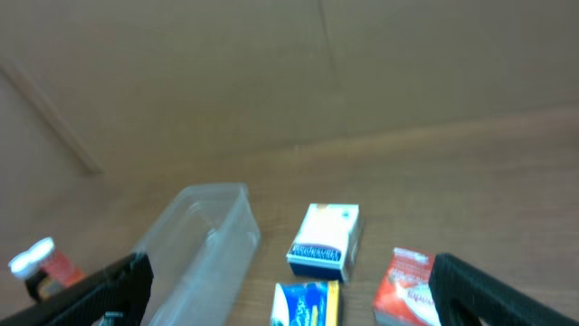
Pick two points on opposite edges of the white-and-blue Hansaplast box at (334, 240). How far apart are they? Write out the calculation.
True size ~ 8.7 cm
Edges: (296, 235), (357, 244)
Apparent size = sqrt((357 - 296)**2 + (244 - 235)**2) = 62 px
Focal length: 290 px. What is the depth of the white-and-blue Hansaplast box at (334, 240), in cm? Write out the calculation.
Depth = focal length * true size / apparent size = 290 * 8.7 / 62 = 40.7 cm
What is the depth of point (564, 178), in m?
0.407
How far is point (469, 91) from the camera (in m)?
0.563
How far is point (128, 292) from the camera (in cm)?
8.2
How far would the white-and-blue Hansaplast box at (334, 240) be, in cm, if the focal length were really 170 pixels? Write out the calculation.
Depth = focal length * true size / apparent size = 170 * 8.7 / 62 = 23.9 cm
